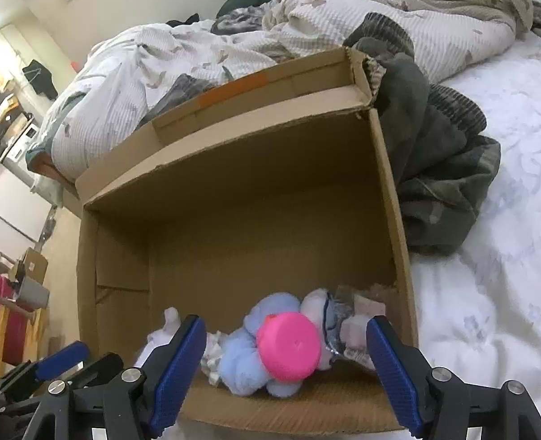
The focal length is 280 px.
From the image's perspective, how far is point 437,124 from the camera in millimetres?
204

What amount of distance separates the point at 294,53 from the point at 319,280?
1.084 feet

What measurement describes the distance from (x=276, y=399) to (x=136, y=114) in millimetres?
519

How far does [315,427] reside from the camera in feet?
0.39

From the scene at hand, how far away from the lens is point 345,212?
239 mm

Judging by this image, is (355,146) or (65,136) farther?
(65,136)

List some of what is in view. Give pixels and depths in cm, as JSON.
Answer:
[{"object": "cardboard box", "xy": [246, 189], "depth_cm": 25.3}]

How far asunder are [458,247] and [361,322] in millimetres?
129

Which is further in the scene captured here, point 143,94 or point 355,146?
point 143,94

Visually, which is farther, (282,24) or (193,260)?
(282,24)

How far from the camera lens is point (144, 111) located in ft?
1.51

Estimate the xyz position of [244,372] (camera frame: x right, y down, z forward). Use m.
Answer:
(-0.020, 0.108, 0.175)

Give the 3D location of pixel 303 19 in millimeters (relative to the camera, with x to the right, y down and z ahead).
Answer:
(44, -313, 344)

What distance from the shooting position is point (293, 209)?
0.26 metres

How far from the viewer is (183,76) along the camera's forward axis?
0.40m

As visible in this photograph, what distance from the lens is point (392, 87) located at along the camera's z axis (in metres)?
0.19

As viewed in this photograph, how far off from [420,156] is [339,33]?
0.771 feet

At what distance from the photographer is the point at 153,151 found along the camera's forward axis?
36.7 cm
